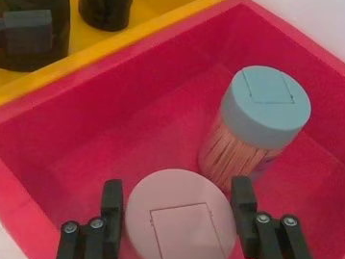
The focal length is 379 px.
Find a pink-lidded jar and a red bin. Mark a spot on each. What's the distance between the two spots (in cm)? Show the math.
Pink-lidded jar: at (174, 230), depth ≈ 14.5 cm
Red bin: at (45, 120), depth ≈ 21.4 cm
Gap across the image ≈ 8.1 cm
Depth gap = 21.4 - 14.5 = 6.9 cm
Straight-line distance = sqrt(gap across the image^2 + depth gap^2) = sqrt(8.1^2 + 6.9^2) = 10.6 cm
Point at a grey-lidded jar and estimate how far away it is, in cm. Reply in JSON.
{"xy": [260, 114], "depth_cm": 20.8}
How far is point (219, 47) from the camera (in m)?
0.323
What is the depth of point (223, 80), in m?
0.329
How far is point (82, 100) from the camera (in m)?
0.227
